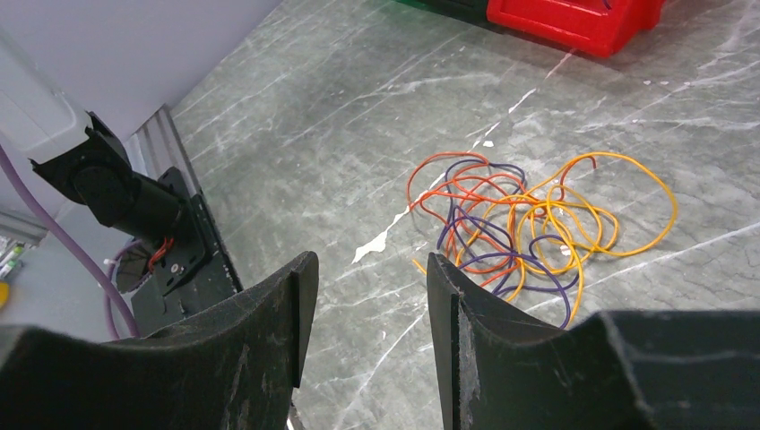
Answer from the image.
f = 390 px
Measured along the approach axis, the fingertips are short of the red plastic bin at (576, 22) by 21.7cm.
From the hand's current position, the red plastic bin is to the right.
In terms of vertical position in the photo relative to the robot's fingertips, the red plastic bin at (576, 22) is further up.
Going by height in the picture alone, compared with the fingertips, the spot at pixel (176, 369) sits lower.
